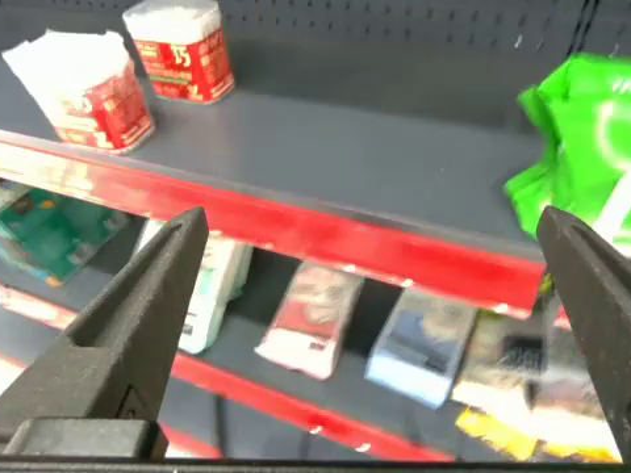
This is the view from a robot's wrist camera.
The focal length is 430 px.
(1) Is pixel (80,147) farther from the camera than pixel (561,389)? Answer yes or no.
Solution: No
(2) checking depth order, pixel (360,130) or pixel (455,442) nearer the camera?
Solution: pixel (360,130)
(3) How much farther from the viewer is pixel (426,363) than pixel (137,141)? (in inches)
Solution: 9.1
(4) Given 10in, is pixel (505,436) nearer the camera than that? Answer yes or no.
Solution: No
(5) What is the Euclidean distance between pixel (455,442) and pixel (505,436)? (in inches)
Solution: 2.8
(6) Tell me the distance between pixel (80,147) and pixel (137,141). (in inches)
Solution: 2.0
